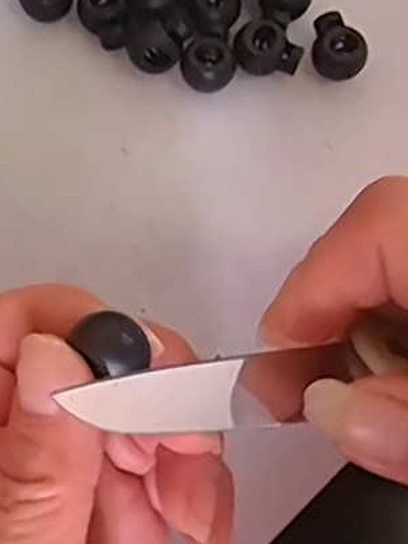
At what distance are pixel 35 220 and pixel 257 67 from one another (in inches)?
3.76

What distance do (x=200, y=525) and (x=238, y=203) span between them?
11.5 cm

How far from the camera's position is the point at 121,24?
27.4 cm

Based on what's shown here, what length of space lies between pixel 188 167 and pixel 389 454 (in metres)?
0.136

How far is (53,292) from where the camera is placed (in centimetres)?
18.4

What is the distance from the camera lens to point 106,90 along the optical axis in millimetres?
275

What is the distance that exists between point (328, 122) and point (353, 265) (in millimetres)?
126

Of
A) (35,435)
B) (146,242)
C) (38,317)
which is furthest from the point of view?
(146,242)

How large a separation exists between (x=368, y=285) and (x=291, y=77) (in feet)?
0.448

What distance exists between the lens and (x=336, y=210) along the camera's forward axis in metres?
0.272

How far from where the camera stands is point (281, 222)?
0.268 m

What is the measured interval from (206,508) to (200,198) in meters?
0.112

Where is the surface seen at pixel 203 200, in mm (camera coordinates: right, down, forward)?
(0, -24, 269)

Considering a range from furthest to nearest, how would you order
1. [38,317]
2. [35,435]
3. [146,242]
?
[146,242] > [38,317] > [35,435]

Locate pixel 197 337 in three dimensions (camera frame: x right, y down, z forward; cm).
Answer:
(-0.2, 2.1, 25.3)

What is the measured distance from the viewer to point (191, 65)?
27.3cm

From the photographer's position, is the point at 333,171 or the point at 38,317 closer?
the point at 38,317

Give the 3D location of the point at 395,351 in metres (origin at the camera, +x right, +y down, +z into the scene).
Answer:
(0.045, 0.019, 0.191)

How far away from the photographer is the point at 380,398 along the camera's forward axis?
16.5 centimetres

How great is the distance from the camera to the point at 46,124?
272 mm

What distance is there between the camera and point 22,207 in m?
0.264

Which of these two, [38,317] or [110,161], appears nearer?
[38,317]
